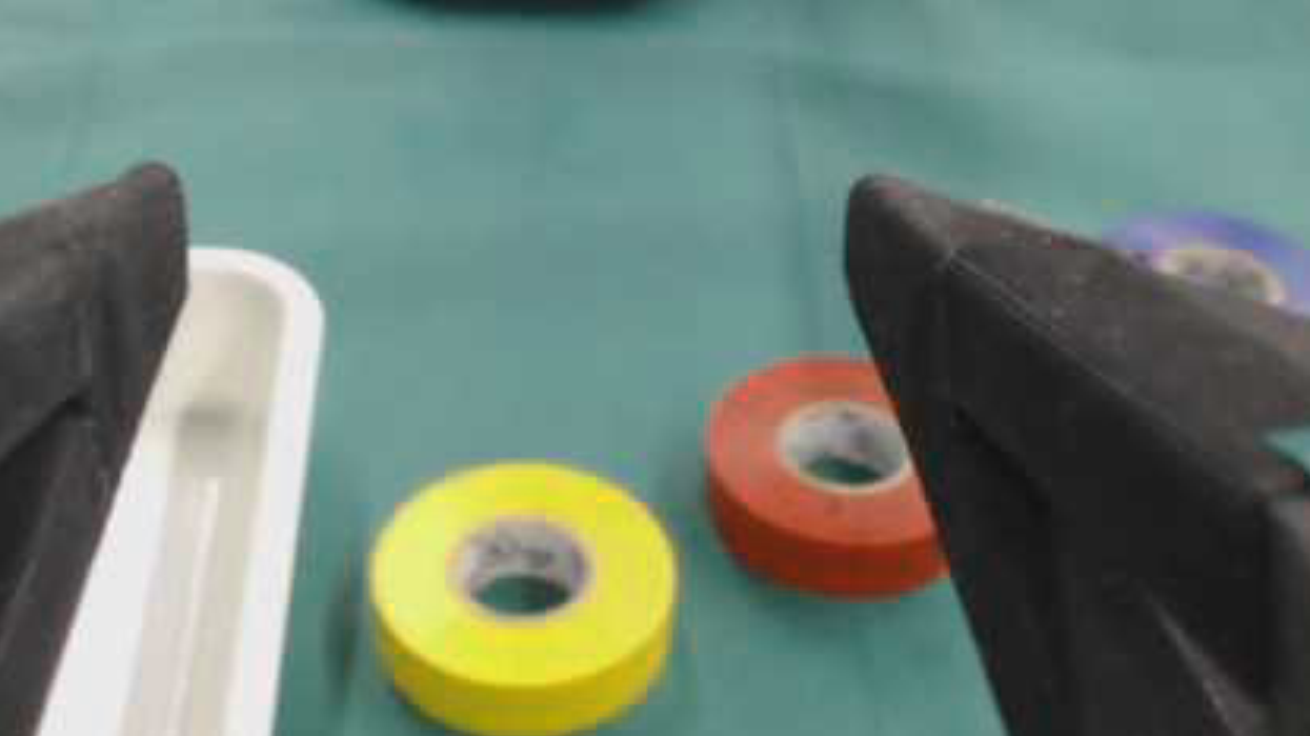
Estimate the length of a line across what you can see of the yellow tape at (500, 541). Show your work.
Real size ≈ 7.3 cm
Opposite edges: (374, 600), (673, 600)
Size in pixels = 673 - 374 = 299 px
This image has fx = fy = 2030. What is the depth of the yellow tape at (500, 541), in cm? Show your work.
Depth = focal length × real size / size in pixels = 2030 × 7.3 / 299 = 49.6 cm
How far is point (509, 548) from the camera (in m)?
0.519
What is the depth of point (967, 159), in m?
0.697
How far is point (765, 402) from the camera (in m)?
0.561
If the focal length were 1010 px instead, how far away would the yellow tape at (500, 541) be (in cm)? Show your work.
Depth = focal length × real size / size in pixels = 1010 × 7.3 / 299 = 24.7 cm
